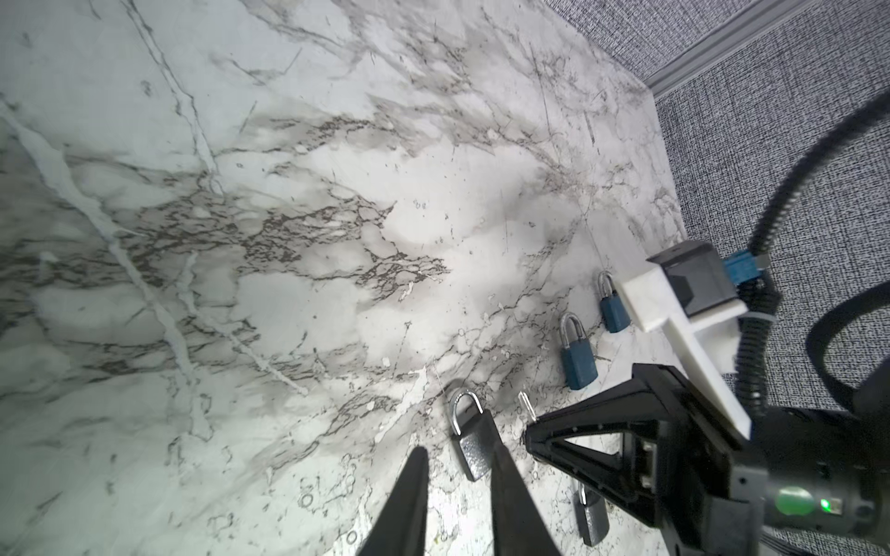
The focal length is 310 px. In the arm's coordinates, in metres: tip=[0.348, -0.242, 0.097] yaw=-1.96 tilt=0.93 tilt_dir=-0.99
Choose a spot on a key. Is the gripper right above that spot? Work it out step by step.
Key: at (525, 403)
Going straight down, the gripper lands at: (348, 426)
Gap right in the image ≈ 0.136 m
Gap up in the image ≈ 0.003 m
Image right, in the arm's axes = (cos(yaw), sin(yaw)) = (cos(-1.96), sin(-1.96)) = (-0.379, -0.925)
Image up, in the arm's axes = (-sin(yaw), cos(yaw)) = (0.925, -0.379)
Move = gap right × image right + gap up × image up = 0.136 × (-0.379, -0.925) + 0.003 × (0.925, -0.379) = (-0.049, -0.127) m
Goal = tip + move = (0.348, -0.242) + (-0.049, -0.127) = (0.299, -0.369) m
Distance to move = √((-0.049)² + (-0.127)²) = 0.136 m
Lined up (within 0.02 m)? 0.136 ≥ 0.02, so no
